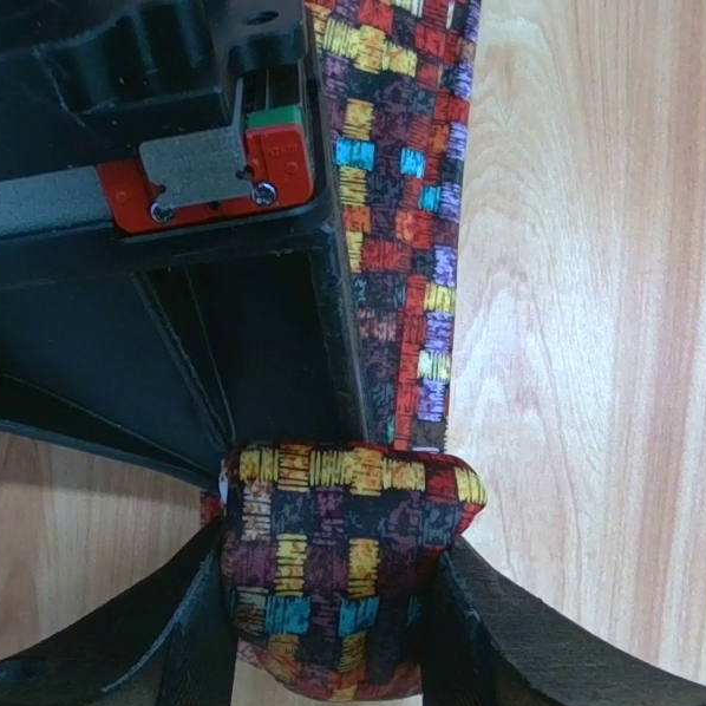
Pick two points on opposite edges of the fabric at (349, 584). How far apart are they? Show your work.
Real size ~ 4.2 cm
Endpoints: (347, 699), (352, 444)
Size in pixels = sqrt((352 - 347)**2 + (699 - 444)**2) = 255 px
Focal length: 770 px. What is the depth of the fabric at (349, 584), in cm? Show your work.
Depth = focal length * real size / size in pixels = 770 * 4.2 / 255 = 12.7 cm
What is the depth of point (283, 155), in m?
0.073
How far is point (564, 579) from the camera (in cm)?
17.0
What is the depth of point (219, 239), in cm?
7.9
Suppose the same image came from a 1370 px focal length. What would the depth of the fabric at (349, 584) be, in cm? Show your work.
Depth = focal length * real size / size in pixels = 1370 * 4.2 / 255 = 22.6 cm
